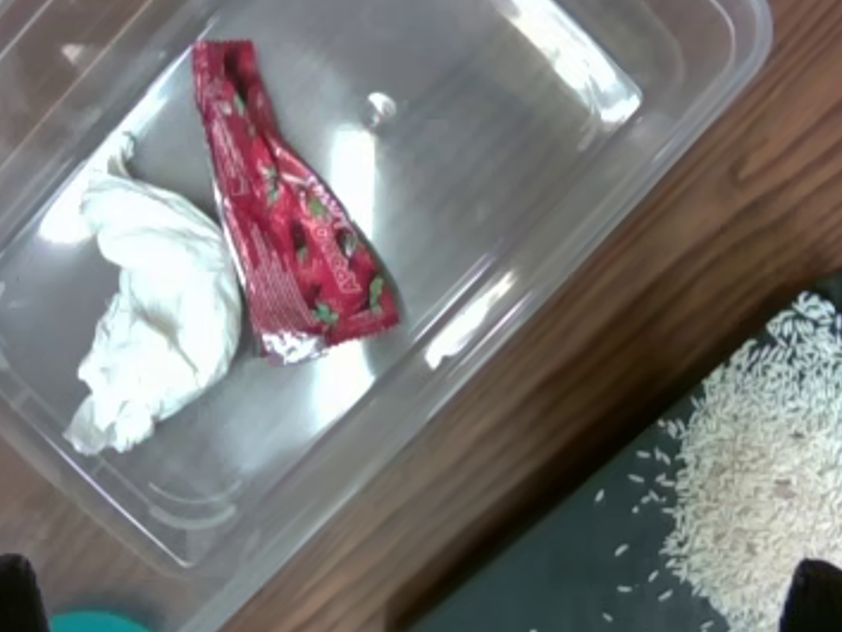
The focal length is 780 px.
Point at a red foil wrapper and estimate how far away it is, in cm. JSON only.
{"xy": [316, 280], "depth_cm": 31.4}
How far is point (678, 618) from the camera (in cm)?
34.7
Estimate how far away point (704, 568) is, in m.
0.345
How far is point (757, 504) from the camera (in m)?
0.341
